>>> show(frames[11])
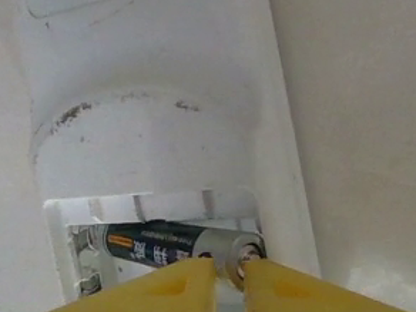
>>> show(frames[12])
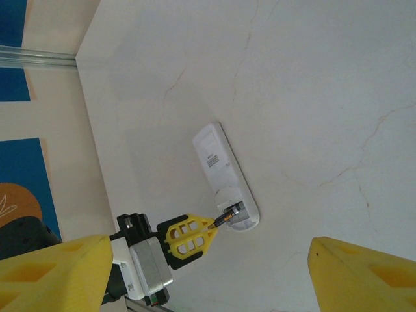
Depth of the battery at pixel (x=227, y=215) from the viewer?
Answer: Around 313 millimetres.
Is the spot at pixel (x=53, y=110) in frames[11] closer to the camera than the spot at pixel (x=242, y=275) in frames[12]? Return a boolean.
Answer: True
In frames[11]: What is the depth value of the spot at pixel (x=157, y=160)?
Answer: Around 104 millimetres.
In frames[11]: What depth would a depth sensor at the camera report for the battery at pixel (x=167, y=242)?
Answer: Around 111 millimetres.
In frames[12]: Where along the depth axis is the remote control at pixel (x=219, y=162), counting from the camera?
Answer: Around 335 millimetres.
